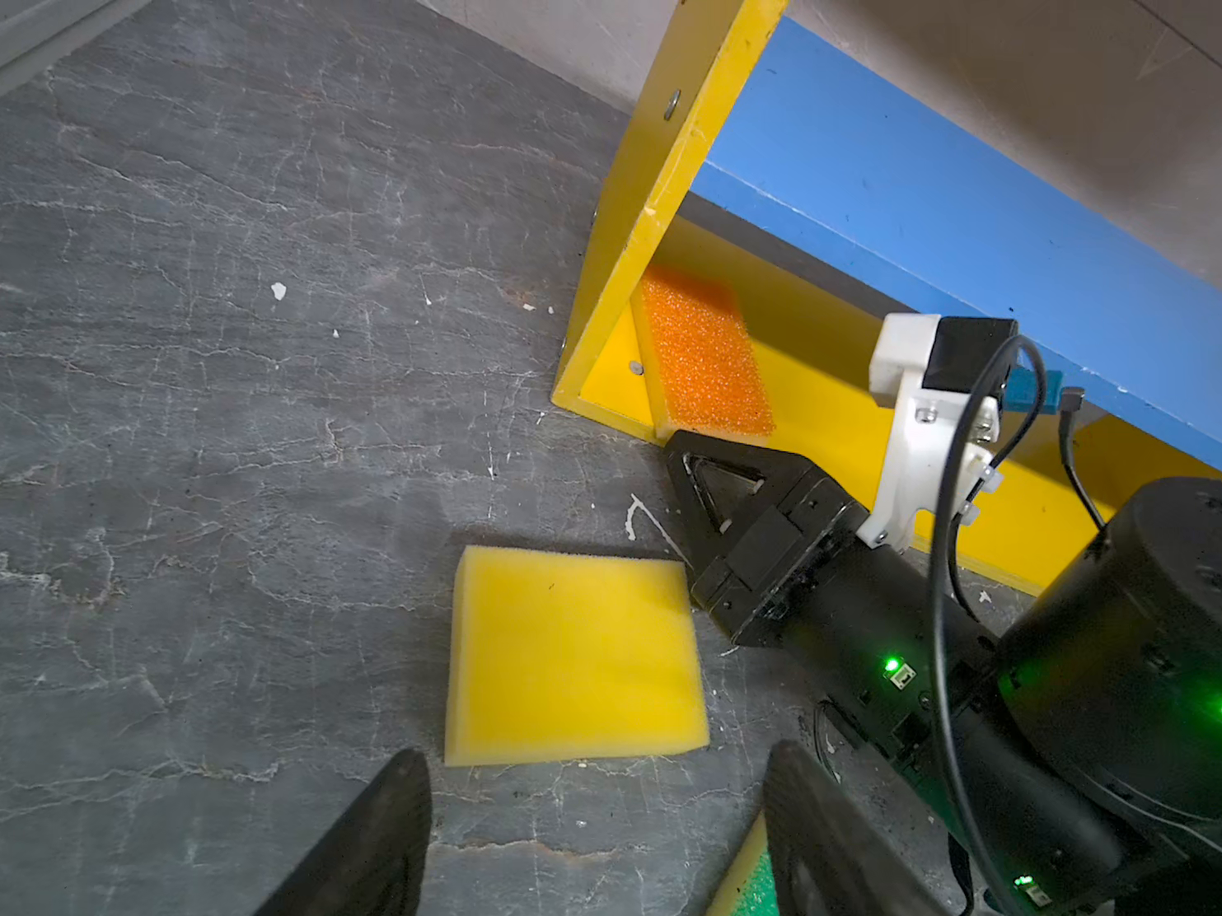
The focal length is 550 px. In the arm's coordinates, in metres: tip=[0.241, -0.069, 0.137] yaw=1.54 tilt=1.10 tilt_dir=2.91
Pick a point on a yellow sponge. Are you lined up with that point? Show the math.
Yellow sponge: pixel (570, 659)
Spot straight below the gripper: (460, 835)
Offset right in the image: about 0.028 m
Offset up in the image: about 0.052 m
Image right, in the arm's axes = (cos(yaw), sin(yaw)) = (cos(1.54), sin(1.54)) = (0.031, 1.000)
Image up, in the arm's axes = (-sin(yaw), cos(yaw)) = (-1.000, 0.031)
Move = offset right * image right + offset up * image up = 0.028 * (0.031, 1.000) + 0.052 * (-1.000, 0.031) = (-0.051, 0.030) m
Target = tip + move = (0.241, -0.069) + (-0.051, 0.030) = (0.190, -0.039) m
Length of the move = sqrt((-0.051)^2 + 0.030^2) = 0.059 m
Lined up (within 0.02 m)? 0.059 >= 0.02, so no
